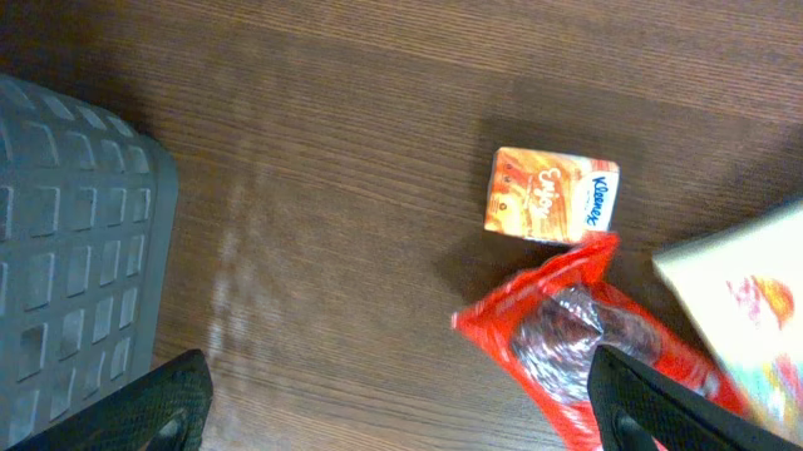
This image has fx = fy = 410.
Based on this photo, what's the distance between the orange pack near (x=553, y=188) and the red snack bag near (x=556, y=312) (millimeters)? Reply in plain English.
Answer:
About 76 mm, straight-line.
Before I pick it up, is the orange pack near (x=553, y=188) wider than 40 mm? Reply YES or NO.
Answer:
YES
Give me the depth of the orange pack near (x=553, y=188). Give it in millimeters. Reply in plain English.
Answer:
Around 250 mm.
